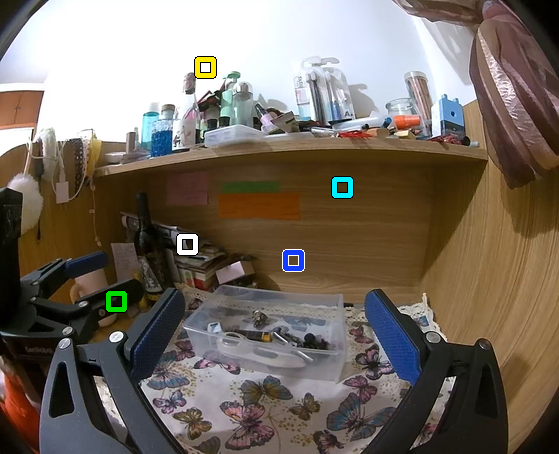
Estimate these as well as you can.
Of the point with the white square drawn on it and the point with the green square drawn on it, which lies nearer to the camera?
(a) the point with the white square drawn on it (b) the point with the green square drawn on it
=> b
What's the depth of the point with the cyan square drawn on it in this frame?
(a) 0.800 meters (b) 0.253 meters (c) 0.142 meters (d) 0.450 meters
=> d
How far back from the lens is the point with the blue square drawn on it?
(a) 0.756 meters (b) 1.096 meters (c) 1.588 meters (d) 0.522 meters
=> d
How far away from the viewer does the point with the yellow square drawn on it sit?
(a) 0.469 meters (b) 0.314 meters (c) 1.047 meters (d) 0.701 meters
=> a
